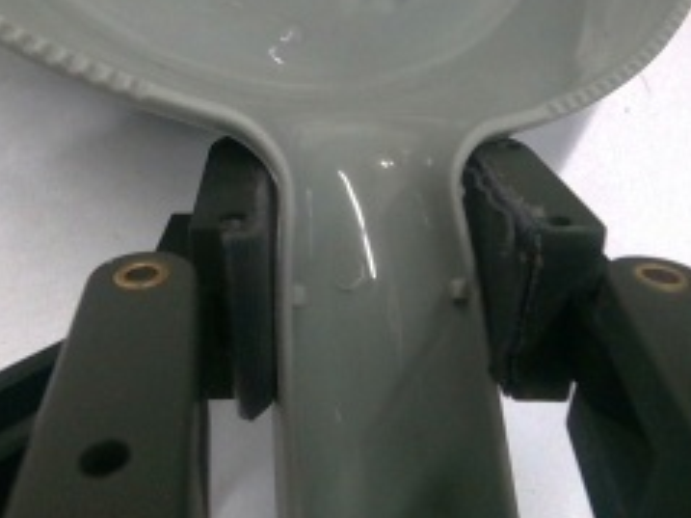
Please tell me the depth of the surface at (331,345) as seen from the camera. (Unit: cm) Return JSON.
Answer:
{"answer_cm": 8.6}
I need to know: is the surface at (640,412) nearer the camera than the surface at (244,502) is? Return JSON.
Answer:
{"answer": true}
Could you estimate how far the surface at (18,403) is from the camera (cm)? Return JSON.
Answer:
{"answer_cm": 7.0}
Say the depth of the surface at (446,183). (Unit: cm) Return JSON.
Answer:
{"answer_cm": 9.6}
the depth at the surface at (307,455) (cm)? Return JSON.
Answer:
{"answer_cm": 8.1}
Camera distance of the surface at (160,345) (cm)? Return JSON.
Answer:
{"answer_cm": 6.5}
